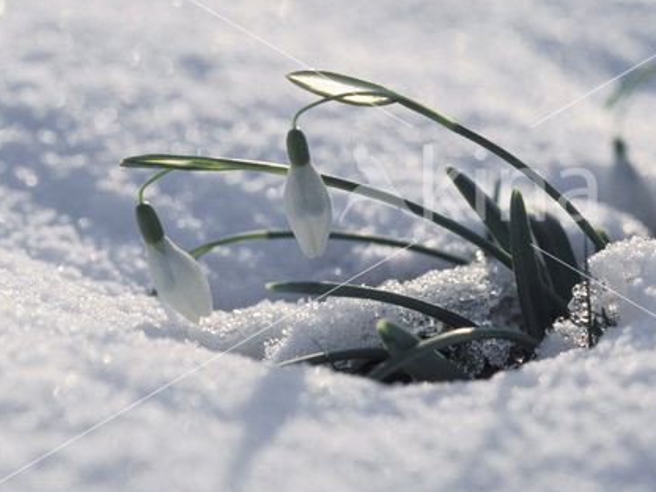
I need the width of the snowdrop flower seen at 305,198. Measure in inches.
0.3
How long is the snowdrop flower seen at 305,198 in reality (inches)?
0.9
